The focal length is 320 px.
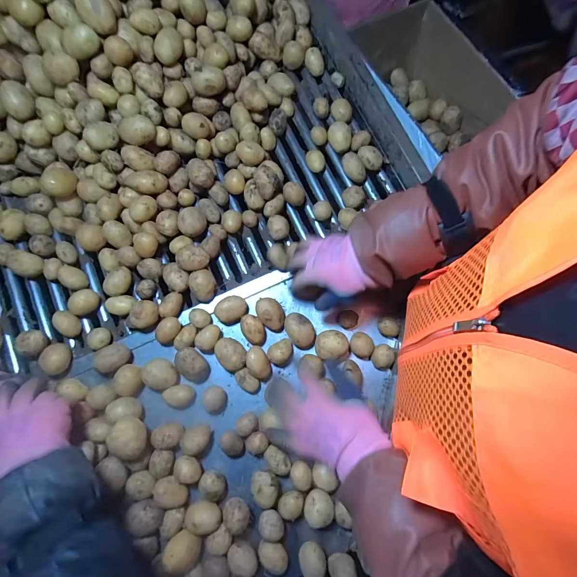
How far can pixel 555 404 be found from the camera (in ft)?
0.515

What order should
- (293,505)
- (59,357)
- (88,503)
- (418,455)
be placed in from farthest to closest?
(59,357) > (293,505) > (88,503) > (418,455)

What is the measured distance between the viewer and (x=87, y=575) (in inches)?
11.48

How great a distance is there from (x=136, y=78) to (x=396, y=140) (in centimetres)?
44.6

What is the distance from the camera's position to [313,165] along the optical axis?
0.587 m

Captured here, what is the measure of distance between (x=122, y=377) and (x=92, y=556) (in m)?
0.220

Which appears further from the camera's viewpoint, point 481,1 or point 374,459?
point 481,1

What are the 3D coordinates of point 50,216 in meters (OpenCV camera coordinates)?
(-0.417, -0.125, 0.556)

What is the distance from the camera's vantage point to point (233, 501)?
46.0 centimetres

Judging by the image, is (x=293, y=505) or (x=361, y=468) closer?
(x=361, y=468)

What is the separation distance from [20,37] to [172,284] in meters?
0.446

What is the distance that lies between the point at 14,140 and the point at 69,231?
0.580 feet

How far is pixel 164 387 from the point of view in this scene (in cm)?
49.6

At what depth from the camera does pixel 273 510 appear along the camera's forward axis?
45.9 cm

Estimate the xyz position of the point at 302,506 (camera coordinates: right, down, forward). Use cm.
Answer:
(2.0, 31.0, 45.0)

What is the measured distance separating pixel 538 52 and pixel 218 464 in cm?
115.2

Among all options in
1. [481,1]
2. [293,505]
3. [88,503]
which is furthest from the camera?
[481,1]

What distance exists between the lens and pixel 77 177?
548 millimetres

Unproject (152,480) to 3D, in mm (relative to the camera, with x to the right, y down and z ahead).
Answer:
(-199, 283, 466)

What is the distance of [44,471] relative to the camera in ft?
1.131

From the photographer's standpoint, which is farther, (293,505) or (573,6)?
(573,6)

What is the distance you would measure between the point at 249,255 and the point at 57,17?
0.466m

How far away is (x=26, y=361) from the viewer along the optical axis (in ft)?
1.703
